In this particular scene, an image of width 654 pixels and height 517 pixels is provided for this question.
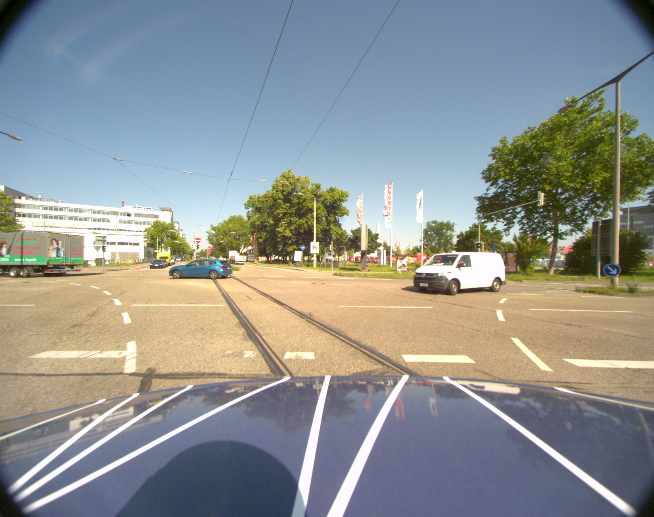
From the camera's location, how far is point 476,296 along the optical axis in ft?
37.2

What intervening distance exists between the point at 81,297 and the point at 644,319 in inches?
799

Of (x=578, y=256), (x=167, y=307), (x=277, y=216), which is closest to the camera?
(x=167, y=307)

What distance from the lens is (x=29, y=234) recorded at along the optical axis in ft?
61.2

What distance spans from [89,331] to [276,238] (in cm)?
5452

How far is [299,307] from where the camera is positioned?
25.8 feet

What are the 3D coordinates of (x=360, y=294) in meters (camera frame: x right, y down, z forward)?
(1.58, 1.66, 11.41)

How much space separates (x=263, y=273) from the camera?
24943 mm

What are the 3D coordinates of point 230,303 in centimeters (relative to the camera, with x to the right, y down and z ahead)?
(-354, 154, 831)

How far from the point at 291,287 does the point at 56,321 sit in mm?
8570

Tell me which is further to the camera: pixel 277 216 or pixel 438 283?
pixel 277 216

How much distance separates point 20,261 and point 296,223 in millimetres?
40524

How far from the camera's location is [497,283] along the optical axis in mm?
11044

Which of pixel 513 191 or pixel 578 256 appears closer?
pixel 513 191

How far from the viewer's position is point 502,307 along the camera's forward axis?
28.7 ft

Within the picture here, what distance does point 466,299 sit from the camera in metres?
10.4

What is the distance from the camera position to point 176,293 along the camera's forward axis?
34.4 ft

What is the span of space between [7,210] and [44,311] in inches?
2165

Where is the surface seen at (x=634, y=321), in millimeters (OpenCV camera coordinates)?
(9148, 1808, 6860)

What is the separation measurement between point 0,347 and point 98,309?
133 inches

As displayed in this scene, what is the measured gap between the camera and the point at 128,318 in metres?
6.36

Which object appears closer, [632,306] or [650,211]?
[632,306]

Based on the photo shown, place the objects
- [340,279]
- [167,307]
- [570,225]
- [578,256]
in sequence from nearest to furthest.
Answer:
[167,307] < [340,279] < [570,225] < [578,256]
